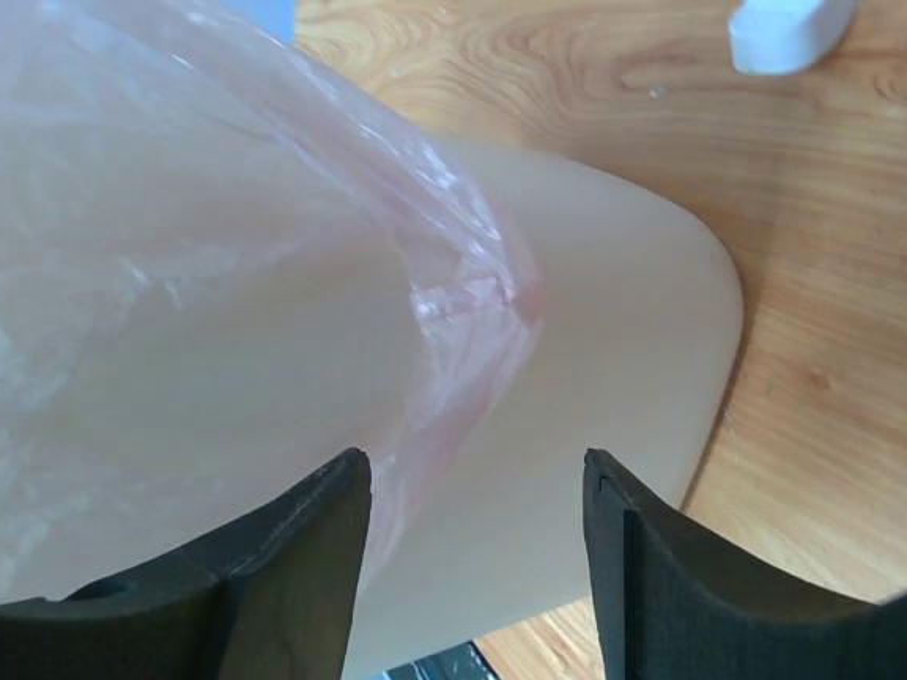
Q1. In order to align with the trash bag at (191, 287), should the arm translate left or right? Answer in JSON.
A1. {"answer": "left"}

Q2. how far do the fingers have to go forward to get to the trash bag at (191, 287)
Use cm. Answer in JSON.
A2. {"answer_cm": 2.2}

